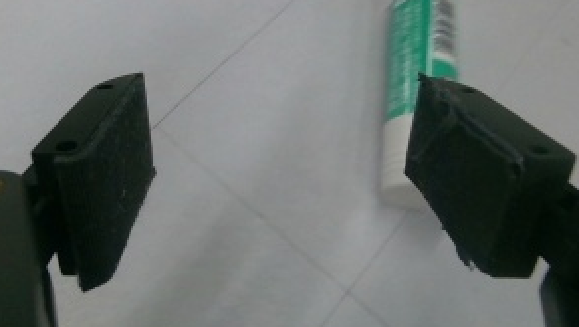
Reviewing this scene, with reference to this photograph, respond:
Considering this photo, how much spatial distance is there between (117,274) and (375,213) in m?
0.092

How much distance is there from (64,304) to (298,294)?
0.078 m

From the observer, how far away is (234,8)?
187 mm

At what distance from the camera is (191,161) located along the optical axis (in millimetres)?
160

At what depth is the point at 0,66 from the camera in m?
0.168

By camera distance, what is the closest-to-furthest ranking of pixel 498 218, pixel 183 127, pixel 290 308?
pixel 498 218
pixel 290 308
pixel 183 127

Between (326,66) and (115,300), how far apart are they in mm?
119

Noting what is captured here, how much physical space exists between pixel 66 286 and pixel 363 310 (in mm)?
99

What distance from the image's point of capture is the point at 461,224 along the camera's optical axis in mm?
93

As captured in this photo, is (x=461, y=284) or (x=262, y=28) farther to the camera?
(x=262, y=28)

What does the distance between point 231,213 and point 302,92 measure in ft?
0.187

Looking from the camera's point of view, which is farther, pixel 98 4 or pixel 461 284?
pixel 98 4

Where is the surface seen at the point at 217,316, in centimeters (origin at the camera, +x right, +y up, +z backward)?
(-2.4, -5.0, -14.0)

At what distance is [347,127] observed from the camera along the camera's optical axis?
169 mm

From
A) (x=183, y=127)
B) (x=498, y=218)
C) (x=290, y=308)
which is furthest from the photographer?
(x=183, y=127)

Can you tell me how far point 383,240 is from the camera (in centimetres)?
15.4

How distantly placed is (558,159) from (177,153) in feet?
0.399

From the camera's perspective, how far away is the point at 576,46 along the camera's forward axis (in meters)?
0.190

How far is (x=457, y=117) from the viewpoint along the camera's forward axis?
0.300 ft

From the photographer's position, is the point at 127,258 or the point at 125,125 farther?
the point at 127,258

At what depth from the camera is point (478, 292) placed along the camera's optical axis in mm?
150

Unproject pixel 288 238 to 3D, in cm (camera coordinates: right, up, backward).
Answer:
(-0.1, -2.6, -15.2)

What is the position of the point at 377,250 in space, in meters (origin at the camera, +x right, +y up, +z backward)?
(0.030, -0.030, -0.153)
